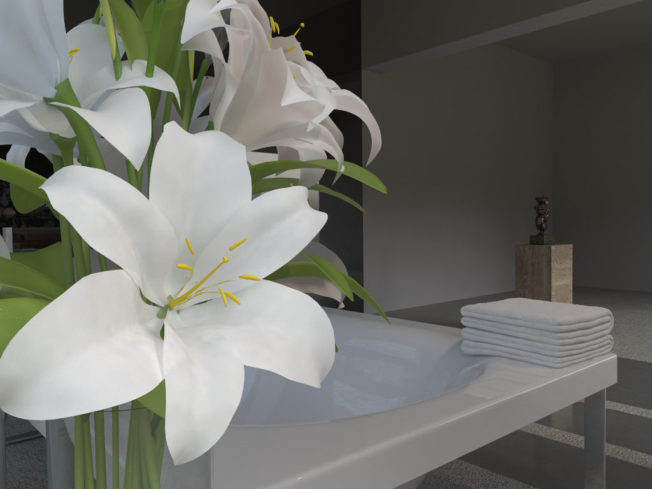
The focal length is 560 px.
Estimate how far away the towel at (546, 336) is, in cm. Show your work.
Endpoints: (462, 323), (613, 341)
Real size ≈ 44.6 cm
Size in pixels = sqrt((613 - 462)^2 + (341 - 323)^2) = 152 px
Distance = focal length * real size / size in pixels = 560 * 44.6 / 152 = 164.3 cm
